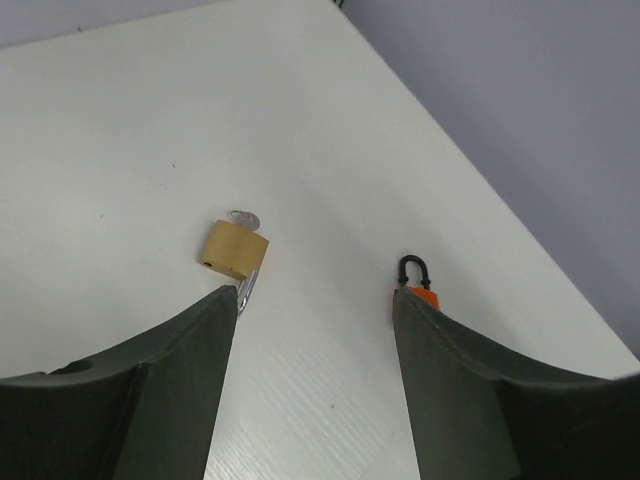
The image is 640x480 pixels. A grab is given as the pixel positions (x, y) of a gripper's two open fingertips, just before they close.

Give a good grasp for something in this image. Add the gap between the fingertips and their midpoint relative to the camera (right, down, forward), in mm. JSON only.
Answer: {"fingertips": [[194, 238], [270, 269]], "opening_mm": 70, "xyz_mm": [-76, 8, 332]}

